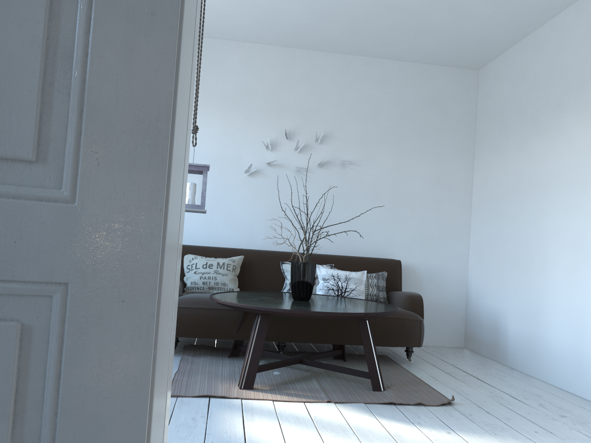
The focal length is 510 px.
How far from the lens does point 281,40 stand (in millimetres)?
4800

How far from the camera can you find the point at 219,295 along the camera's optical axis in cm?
360

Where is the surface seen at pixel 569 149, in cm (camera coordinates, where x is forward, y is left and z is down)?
(371, -199, -59)

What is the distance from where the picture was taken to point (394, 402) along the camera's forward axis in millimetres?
2932

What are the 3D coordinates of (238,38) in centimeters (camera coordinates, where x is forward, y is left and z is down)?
(483, 54, -182)

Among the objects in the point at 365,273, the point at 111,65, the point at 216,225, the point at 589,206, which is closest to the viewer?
the point at 111,65

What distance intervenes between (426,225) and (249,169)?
1.83 metres

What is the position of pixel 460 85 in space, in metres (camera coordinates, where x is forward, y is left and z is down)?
(5.18, -1.67, -1.47)

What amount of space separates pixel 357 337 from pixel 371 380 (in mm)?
750

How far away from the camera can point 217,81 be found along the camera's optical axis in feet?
15.9

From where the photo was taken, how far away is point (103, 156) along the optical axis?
0.75m

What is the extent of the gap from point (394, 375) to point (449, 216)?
205cm

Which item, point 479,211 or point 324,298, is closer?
point 324,298

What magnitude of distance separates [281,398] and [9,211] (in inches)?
95.1

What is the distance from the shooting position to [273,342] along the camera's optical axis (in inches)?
183

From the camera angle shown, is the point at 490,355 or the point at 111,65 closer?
the point at 111,65

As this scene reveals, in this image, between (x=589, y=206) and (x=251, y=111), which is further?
(x=251, y=111)

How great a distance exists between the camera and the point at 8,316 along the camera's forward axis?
0.71 metres

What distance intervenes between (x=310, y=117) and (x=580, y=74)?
7.53ft

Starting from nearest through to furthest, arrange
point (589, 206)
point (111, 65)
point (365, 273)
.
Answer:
point (111, 65)
point (589, 206)
point (365, 273)

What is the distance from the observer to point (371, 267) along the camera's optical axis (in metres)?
4.73

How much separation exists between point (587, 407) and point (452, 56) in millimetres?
3291

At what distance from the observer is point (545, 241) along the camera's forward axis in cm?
391
